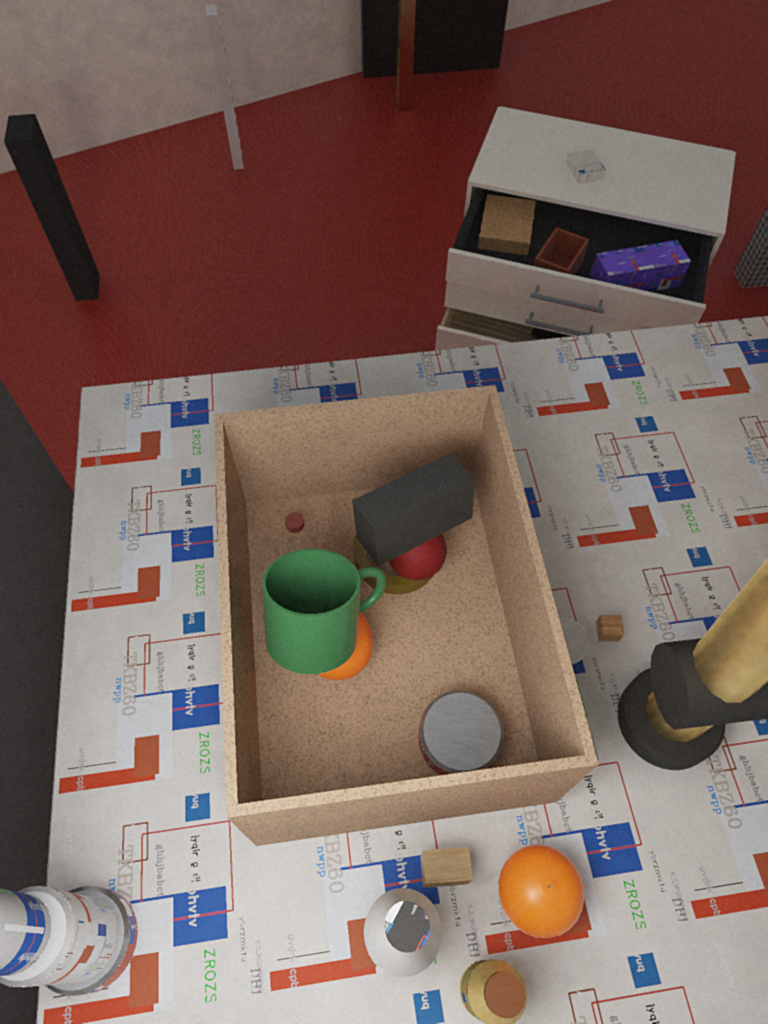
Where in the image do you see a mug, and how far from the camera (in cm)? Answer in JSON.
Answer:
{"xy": [314, 593], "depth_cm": 77.5}

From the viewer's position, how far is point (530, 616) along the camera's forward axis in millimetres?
750

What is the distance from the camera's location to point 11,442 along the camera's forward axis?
1.023 meters

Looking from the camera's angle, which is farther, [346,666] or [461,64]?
[461,64]

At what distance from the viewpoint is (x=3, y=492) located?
0.978 metres

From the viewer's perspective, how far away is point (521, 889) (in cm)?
66.8

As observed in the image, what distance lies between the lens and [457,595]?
2.879ft

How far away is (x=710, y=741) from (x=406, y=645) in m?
0.323

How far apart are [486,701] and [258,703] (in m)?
0.240

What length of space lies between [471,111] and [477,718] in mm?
2606

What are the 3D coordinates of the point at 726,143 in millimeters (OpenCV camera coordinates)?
(1204, -1295, 2684)

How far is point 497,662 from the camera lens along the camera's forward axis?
2.746ft

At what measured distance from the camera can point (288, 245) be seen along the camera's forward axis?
7.867 feet

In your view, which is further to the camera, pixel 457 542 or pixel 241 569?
pixel 457 542

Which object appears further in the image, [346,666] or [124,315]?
[124,315]

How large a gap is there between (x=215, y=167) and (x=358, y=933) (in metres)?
2.507

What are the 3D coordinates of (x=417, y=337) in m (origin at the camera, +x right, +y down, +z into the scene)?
(0.097, -0.504, 2.205)

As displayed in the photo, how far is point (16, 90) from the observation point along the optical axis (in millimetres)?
2392
